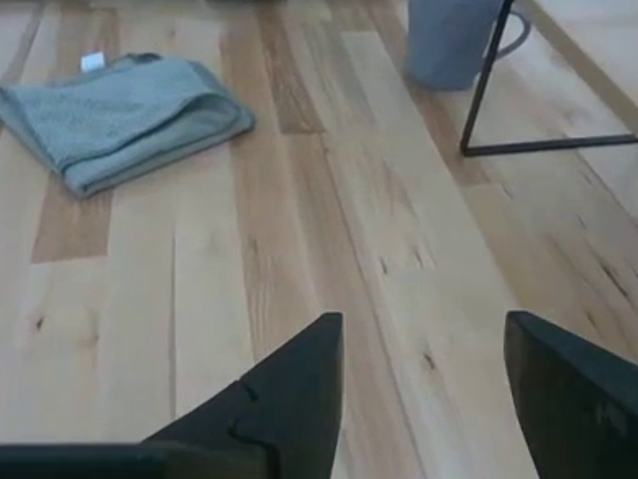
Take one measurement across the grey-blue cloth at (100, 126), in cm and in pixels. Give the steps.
True span ≈ 16.1 cm
Edges: (24, 145), (230, 96)
Apparent span = √((230 − 24)² + (145 − 96)²) = 212 px
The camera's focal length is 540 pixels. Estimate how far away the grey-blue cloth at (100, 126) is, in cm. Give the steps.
Distance = focal length × true span / apparent span = 540 × 16.1 / 212 = 41.0 cm
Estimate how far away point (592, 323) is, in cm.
35.5
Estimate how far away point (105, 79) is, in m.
0.472
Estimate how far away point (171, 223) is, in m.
0.379
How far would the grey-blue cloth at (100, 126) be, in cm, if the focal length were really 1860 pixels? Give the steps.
Distance = focal length × true span / apparent span = 1860 × 16.1 / 212 = 141.3 cm
